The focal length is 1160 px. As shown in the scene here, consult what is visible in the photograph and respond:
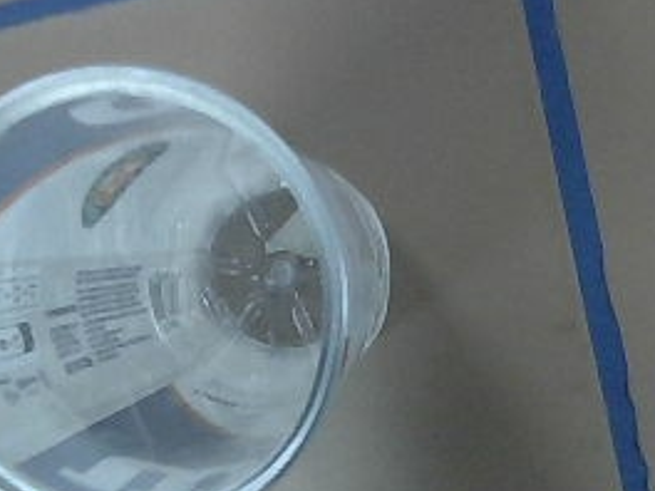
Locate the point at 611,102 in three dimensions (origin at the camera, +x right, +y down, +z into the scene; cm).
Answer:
(9.2, -4.6, 38.2)

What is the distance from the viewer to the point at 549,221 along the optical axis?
0.384 metres

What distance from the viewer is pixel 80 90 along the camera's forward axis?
212 mm

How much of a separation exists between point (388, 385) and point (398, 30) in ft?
0.388

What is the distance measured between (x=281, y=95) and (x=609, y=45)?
0.108m

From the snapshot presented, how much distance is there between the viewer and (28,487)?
0.217 m

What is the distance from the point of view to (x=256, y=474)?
8.68 inches

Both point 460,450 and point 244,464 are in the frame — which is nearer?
point 244,464

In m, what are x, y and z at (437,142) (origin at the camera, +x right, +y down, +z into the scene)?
(0.036, -0.034, 0.387)

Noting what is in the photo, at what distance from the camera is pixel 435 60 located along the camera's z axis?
387 mm

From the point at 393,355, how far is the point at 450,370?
0.020 metres

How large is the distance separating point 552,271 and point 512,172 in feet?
0.115

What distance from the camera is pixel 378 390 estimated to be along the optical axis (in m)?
0.390

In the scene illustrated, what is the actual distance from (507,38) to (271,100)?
3.16 inches

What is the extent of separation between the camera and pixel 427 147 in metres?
0.388

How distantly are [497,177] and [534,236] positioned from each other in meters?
0.023

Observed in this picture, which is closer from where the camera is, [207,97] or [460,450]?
[207,97]

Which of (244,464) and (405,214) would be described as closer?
(244,464)

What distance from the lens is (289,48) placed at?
0.392 meters

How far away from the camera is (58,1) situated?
0.399 meters

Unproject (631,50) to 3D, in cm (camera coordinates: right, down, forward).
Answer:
(9.8, -6.3, 38.1)
